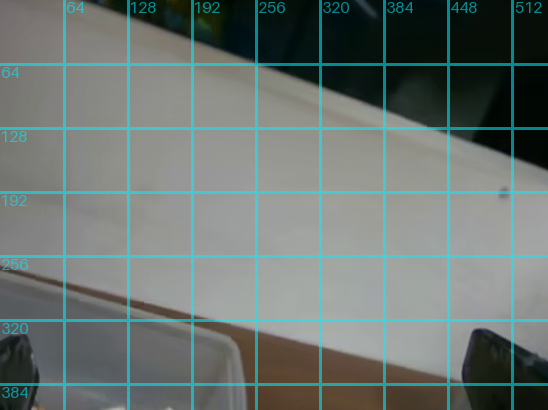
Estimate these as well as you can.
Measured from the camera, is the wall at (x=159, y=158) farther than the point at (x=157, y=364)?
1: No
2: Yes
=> 2
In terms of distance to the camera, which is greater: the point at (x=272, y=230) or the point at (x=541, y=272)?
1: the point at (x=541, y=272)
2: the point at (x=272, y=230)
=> 1
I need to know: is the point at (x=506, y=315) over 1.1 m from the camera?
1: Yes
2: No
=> 2
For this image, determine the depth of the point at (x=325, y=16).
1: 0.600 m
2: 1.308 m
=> 1
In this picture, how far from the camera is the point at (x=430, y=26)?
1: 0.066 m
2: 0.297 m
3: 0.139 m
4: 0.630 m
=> 4
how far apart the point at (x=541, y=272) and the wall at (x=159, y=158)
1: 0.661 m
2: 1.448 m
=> 1
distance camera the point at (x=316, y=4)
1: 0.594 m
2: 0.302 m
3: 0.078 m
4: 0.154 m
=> 1
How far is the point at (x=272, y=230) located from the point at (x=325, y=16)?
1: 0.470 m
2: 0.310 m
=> 2
